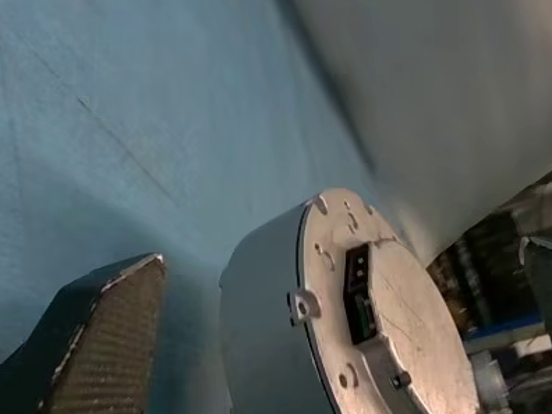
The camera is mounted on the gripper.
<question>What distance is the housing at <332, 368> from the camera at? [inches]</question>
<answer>about 4.3in</answer>
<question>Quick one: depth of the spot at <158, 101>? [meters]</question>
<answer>about 0.209m</answer>
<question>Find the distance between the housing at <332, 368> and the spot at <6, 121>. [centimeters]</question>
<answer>about 9.5cm</answer>
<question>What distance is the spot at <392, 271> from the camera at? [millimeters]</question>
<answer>about 148mm</answer>
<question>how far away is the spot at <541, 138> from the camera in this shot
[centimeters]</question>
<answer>about 80.6cm</answer>
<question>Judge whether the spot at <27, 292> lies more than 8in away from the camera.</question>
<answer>no</answer>
